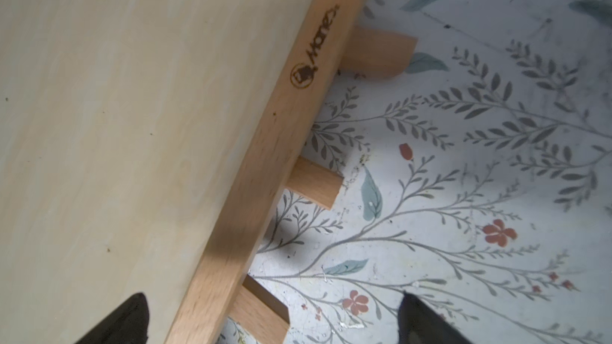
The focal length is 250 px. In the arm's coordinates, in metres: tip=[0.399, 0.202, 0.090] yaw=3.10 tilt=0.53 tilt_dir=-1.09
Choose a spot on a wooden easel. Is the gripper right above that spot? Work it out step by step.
Wooden easel: at (333, 45)
Going straight down, the gripper lands at: (310, 244)
Offset right in the image ≈ 0.019 m
Offset up in the image ≈ 0.097 m
Image right, in the arm's axes = (cos(yaw), sin(yaw)) = (cos(3.10), sin(3.10)) = (-0.999, 0.042)
Image up, in the arm's axes = (-sin(yaw), cos(yaw)) = (-0.042, -0.999)
Move = offset right × image right + offset up × image up = 0.019 × (-0.999, 0.042) + 0.097 × (-0.042, -0.999) = (-0.023, -0.096) m
Target = tip + move = (0.399, 0.202) + (-0.023, -0.096) = (0.376, 0.106) m
Distance to move = √((-0.023)² + (-0.096)²) = 0.099 m
Lined up (within 0.02 m)? 0.099 ≥ 0.02, so no
